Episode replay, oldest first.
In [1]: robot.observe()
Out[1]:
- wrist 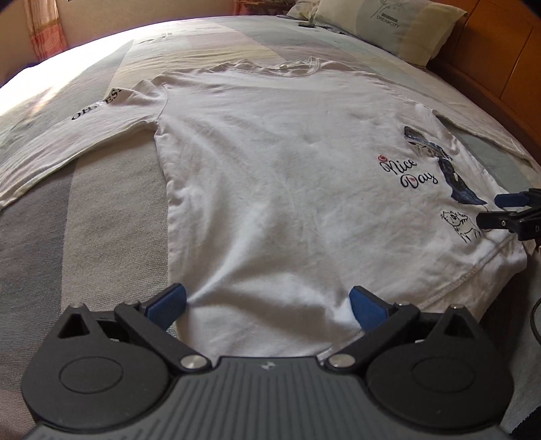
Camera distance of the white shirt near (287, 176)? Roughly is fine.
Roughly 216 mm from the viewpoint.
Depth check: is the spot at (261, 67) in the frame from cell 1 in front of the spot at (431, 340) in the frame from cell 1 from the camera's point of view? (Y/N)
N
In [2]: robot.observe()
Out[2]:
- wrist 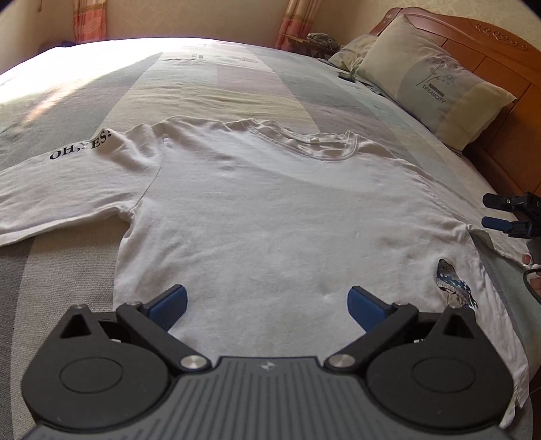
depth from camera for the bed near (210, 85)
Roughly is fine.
I'd estimate 443 mm.
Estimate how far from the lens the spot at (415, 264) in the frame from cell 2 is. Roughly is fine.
Its depth is about 242 mm.
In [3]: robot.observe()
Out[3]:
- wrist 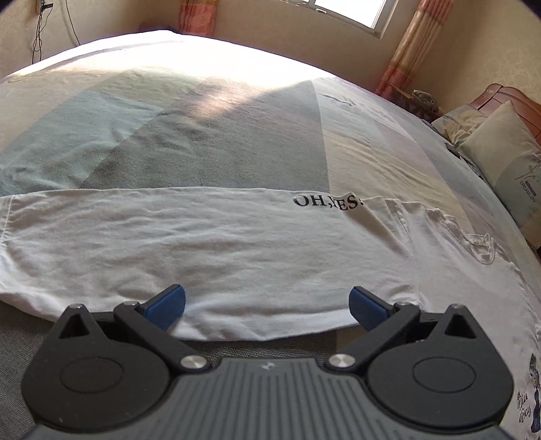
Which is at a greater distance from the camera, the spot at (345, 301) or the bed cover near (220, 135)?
The bed cover near (220, 135), by depth.
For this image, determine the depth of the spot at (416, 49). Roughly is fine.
Depth: 1518 mm.
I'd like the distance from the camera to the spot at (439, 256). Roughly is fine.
It's roughly 272 mm from the lens.
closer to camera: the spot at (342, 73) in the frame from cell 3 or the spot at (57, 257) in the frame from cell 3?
Should be the spot at (57, 257) in the frame from cell 3.
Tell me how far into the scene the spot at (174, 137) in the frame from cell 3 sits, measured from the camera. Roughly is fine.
Estimated at 265 mm.
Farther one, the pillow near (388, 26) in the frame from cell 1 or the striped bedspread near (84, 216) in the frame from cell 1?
The pillow is more distant.
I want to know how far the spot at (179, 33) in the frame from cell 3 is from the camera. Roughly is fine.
I'd estimate 1642 mm.
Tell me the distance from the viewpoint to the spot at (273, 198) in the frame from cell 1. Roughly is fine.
199 mm, roughly.
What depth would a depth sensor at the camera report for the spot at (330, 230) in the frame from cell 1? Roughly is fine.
The spot at (330, 230) in the frame from cell 1 sits about 186 mm away.
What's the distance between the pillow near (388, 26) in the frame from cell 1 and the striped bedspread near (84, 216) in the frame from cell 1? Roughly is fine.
About 1068 mm.
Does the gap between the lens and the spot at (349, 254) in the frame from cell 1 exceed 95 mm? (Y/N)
Y
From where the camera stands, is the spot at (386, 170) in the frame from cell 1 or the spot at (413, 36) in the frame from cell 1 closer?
The spot at (386, 170) in the frame from cell 1 is the nearer one.
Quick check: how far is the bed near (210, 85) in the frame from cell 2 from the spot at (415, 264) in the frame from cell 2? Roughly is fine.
It's about 477 mm.
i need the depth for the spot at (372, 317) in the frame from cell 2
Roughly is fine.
109 mm.
